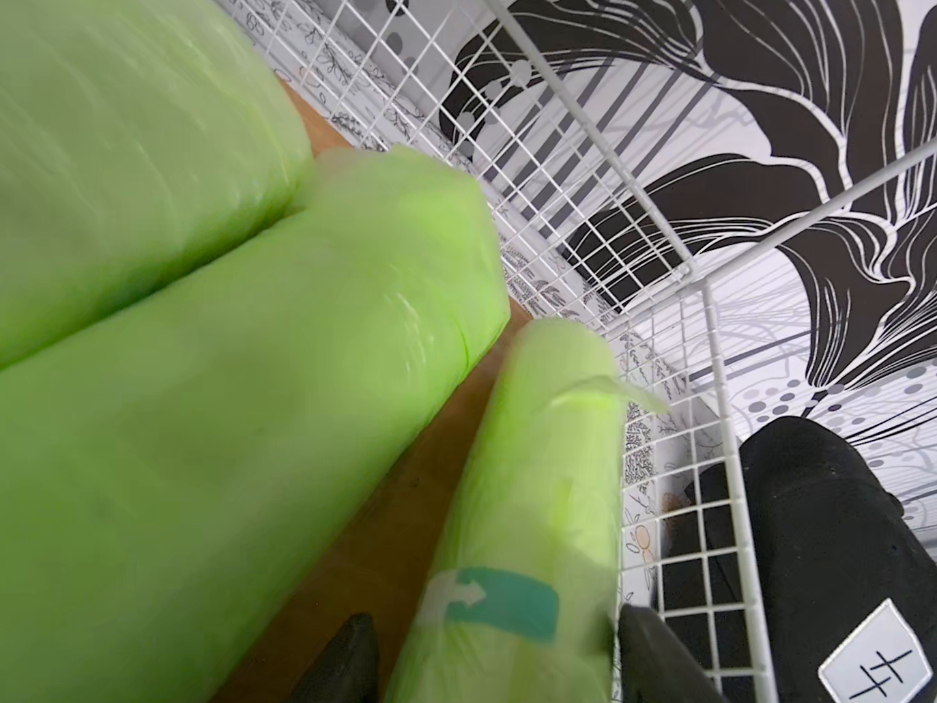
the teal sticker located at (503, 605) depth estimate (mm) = 81
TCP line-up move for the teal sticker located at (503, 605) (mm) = 1 to the right, 16 up
